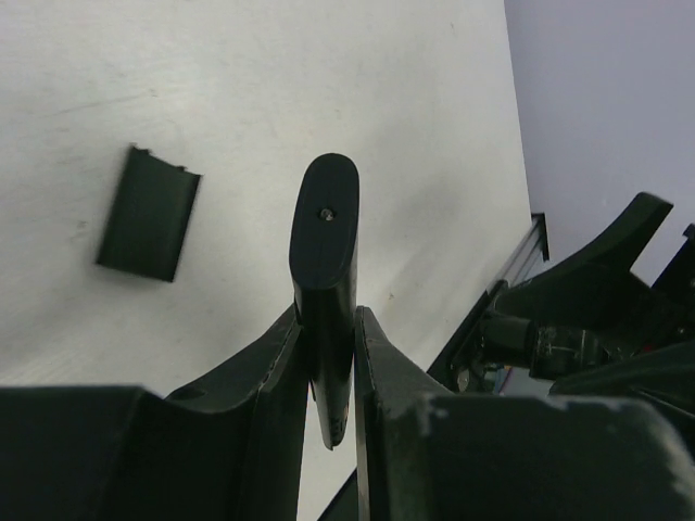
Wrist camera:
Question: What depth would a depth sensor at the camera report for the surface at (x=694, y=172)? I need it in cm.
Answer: around 58.4 centimeters

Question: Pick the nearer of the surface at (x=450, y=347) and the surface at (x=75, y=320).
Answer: the surface at (x=75, y=320)

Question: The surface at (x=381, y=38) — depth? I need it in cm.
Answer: around 37.0 centimeters

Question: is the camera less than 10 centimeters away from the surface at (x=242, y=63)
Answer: nope

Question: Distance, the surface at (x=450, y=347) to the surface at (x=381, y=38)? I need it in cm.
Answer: around 32.9 centimeters

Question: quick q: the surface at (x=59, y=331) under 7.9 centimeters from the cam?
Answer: nope

